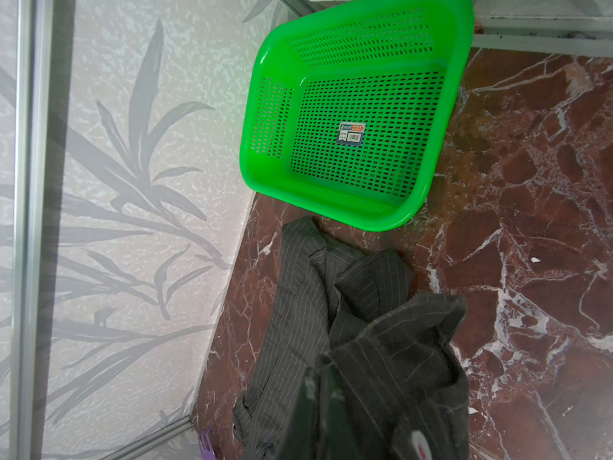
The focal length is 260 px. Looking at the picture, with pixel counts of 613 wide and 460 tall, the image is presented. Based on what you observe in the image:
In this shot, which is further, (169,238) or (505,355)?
(169,238)

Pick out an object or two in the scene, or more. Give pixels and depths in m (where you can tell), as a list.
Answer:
- green basket [259,119]: 0.518 m
- cloth [387,358]

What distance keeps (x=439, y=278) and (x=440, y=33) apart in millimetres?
293

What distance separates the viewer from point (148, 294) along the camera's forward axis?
0.636m

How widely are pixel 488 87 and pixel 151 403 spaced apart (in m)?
1.075

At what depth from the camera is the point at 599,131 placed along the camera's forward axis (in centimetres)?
25.4

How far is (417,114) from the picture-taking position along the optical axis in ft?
1.237

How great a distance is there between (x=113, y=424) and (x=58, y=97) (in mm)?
790

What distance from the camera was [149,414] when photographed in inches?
31.90

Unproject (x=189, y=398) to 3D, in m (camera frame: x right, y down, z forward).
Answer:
(-0.399, 0.540, 0.897)

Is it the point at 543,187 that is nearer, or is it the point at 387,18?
the point at 543,187

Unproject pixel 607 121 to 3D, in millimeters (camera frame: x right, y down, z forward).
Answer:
(304, -102, 250)

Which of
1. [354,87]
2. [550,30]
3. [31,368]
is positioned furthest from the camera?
[31,368]

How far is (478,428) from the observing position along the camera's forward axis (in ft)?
1.052

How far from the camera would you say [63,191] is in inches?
17.69

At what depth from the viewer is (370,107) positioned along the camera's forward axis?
0.429 m

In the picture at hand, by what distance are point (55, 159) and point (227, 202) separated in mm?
311

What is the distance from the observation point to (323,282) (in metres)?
0.469
